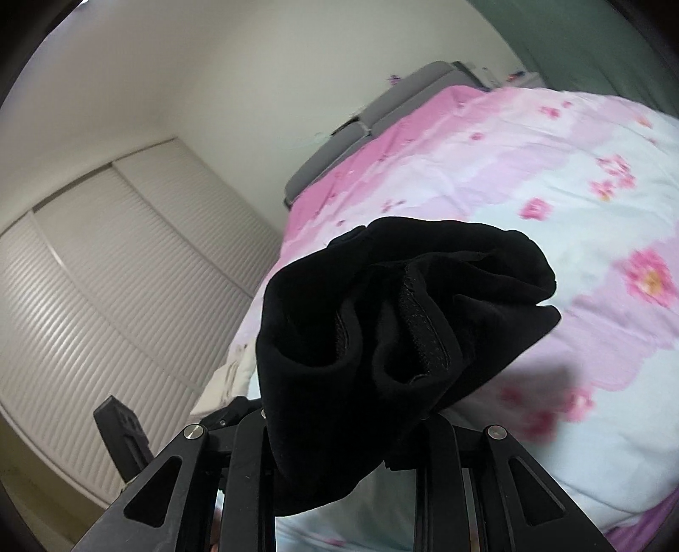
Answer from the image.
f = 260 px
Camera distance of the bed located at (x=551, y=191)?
Maybe 32 centimetres.
